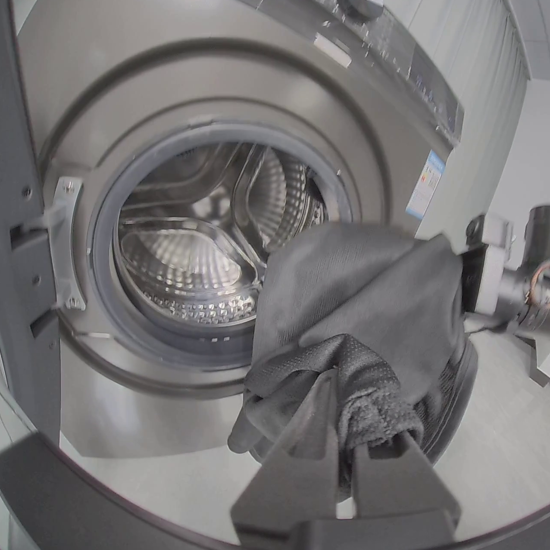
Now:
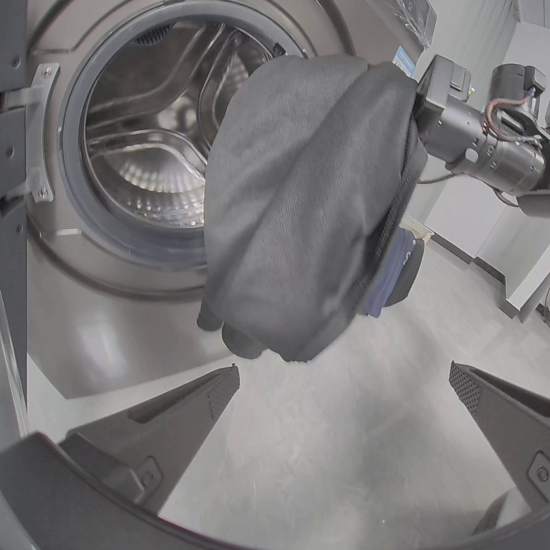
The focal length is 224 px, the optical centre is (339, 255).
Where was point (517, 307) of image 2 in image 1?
[549, 375]
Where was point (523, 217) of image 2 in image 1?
out of view
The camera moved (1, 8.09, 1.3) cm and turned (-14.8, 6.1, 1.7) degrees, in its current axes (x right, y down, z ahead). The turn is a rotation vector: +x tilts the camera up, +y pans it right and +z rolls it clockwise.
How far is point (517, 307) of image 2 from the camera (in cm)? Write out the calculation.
Same point in image 1: (549, 375)
Lens distortion: too large to triangulate
Depth by eye: about 140.8 cm
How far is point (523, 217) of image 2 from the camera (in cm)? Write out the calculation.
Same point in image 1: out of view, so can't triangulate
Depth by eye: about 192.9 cm
